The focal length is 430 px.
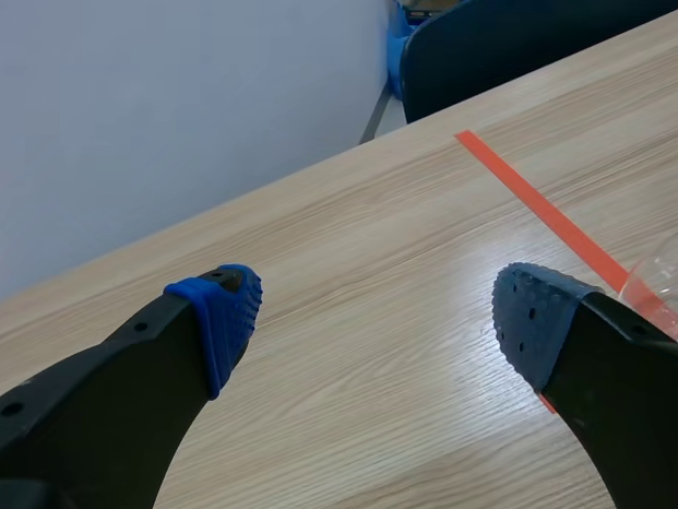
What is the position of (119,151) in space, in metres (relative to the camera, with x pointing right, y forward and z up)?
(-0.387, 0.761, 0.182)

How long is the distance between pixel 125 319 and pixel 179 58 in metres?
0.617

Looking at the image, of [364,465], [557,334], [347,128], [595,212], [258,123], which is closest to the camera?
[557,334]

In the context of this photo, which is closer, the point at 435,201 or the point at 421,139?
the point at 435,201

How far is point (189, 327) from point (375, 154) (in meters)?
0.476

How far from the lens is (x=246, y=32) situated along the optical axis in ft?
3.463

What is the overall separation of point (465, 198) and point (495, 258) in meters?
0.087

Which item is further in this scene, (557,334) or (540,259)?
(540,259)

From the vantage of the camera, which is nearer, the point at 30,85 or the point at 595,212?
the point at 595,212

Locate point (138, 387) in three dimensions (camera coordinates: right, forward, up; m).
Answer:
(-0.039, 0.082, -0.026)

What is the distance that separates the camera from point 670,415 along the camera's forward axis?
0.223 ft

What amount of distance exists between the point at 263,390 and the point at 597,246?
31.5 cm

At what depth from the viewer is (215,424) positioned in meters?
0.358

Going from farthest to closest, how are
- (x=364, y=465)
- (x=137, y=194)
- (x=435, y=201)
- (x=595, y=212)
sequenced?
(x=137, y=194) > (x=435, y=201) > (x=595, y=212) > (x=364, y=465)

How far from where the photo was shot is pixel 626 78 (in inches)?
19.82

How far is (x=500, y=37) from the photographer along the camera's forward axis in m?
0.587

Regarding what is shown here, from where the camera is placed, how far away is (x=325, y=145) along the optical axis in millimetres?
1464

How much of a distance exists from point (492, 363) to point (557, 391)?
24.6 centimetres

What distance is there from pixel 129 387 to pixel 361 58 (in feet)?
5.942

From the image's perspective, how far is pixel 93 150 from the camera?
0.714m

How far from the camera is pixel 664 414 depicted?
69 millimetres

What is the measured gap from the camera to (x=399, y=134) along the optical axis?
0.558 m

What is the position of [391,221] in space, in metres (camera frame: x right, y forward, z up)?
(0.056, 0.458, 0.035)
